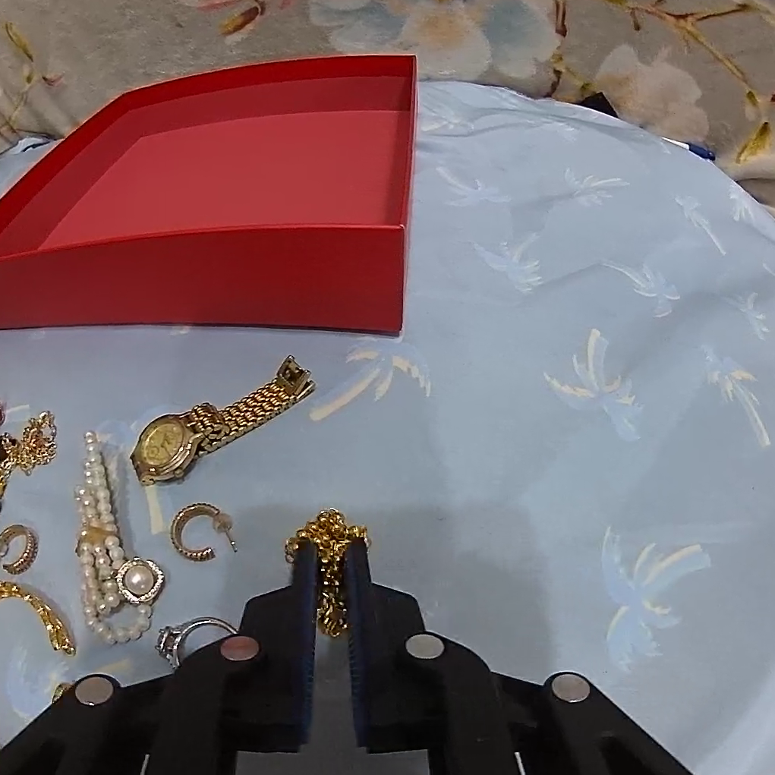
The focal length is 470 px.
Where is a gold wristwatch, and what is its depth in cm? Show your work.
Location: (171, 442)
Edge pixels: (135, 469), (298, 365)
Apparent size = sqrt((298 - 135)**2 + (469 - 365)**2) = 193 px
True size ~ 6.6 cm
Depth = focal length * true size / apparent size = 470 * 6.6 / 193 = 16.1 cm
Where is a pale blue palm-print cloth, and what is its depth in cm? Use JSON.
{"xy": [631, 453], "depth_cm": 14.3}
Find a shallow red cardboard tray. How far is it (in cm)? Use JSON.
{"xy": [235, 196], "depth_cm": 24.3}
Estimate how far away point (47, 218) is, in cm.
25.0
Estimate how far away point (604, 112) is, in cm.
31.1
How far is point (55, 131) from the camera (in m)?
0.440
